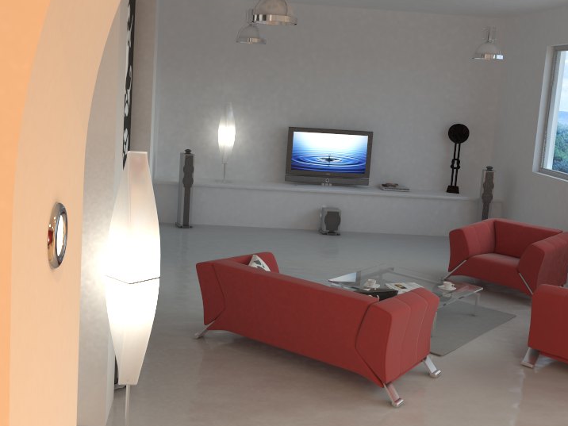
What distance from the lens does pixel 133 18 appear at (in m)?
6.59

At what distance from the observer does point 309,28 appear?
11.1m

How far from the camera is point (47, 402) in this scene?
3.62 ft

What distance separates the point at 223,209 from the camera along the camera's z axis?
10881mm

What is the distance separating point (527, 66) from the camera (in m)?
10.6

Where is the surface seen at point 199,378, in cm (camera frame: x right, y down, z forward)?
(-64, 124, 531)

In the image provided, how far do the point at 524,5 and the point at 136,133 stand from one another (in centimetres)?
585

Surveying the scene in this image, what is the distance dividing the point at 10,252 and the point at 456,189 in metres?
11.2

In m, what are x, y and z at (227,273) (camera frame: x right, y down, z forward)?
(-0.46, 0.49, 5.69)

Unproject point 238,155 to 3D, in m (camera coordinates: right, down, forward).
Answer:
(-0.74, -0.94, 11.35)

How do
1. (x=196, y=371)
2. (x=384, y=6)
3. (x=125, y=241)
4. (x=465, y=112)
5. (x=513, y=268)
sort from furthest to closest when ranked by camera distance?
1. (x=465, y=112)
2. (x=384, y=6)
3. (x=513, y=268)
4. (x=196, y=371)
5. (x=125, y=241)

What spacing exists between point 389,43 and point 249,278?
22.5 ft

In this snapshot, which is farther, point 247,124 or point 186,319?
point 247,124

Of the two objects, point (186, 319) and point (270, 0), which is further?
point (186, 319)

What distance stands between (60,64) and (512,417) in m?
4.84

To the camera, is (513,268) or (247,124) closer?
(513,268)

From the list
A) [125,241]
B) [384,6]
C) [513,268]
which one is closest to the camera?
[125,241]

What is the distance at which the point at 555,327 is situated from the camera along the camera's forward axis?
19.6 feet

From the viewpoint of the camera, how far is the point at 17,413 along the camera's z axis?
918 mm

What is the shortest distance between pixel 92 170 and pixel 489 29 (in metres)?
6.33

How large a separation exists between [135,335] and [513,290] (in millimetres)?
5621

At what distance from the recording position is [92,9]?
1047 mm

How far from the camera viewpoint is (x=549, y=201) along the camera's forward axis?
983cm
